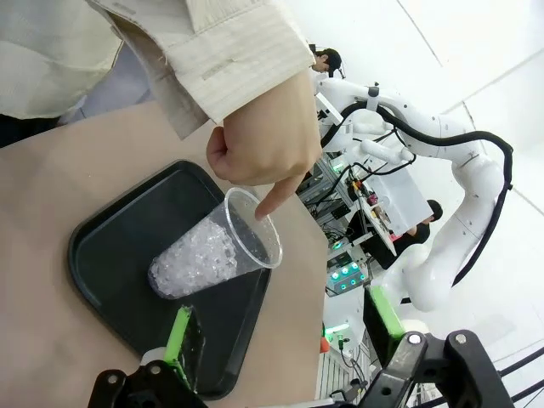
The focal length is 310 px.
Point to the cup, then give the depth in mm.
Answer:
(213, 250), 297 mm

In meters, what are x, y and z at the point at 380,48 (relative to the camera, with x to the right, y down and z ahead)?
(1.268, -2.161, 3.293)

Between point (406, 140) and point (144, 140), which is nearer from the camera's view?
point (144, 140)

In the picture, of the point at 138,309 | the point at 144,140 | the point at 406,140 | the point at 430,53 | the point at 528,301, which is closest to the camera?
the point at 138,309

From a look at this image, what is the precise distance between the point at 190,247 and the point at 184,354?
0.672ft

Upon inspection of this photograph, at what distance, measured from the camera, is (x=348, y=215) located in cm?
298.4

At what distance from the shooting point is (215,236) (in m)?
0.29

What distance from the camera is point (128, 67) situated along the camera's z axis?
2.03 m

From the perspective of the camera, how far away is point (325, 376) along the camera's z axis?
2.518ft

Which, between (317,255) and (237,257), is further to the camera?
(317,255)

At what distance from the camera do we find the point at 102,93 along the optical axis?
5.440 ft

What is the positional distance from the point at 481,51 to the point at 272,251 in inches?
170.94

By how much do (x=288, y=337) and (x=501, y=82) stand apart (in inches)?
173.11

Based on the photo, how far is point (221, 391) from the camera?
1.137 feet

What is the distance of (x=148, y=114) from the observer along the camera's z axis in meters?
0.51

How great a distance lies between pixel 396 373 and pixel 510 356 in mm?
3140

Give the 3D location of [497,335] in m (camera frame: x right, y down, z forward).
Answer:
(2.072, 1.085, 2.248)

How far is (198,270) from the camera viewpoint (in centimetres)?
31.3
